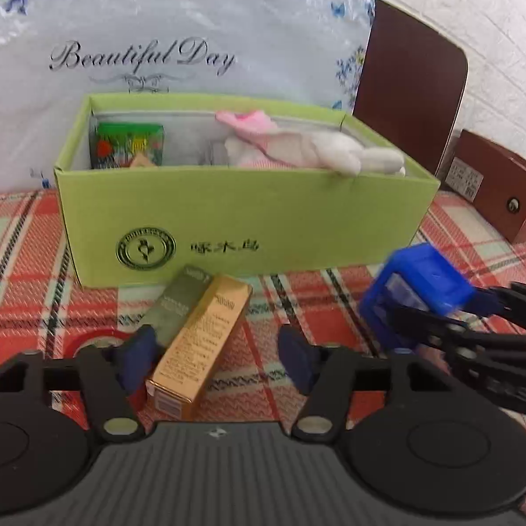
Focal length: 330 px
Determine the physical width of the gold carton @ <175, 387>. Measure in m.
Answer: Approximately 0.022 m
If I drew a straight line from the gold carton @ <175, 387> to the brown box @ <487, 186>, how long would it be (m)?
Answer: Approximately 0.525 m
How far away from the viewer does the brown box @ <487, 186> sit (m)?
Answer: Approximately 0.374 m
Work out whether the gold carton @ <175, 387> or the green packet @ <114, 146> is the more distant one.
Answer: The green packet
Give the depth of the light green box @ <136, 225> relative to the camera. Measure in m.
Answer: Approximately 0.178 m
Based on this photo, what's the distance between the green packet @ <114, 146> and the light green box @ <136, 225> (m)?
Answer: Approximately 0.135 m
